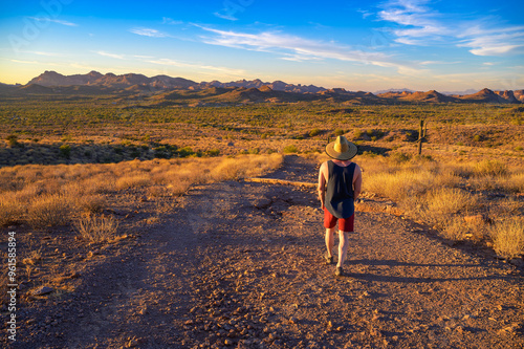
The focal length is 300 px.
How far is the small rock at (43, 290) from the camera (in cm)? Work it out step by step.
Edge pixels: (31, 293), (52, 288)
Physical size ≈ 26.0 cm
Size in the image = sqrt((52 - 31)^2 + (293 - 288)^2) = 22 px
Depth = focal length * physical size / size in the image = 300 * 26.0 / 22 = 354.5 cm
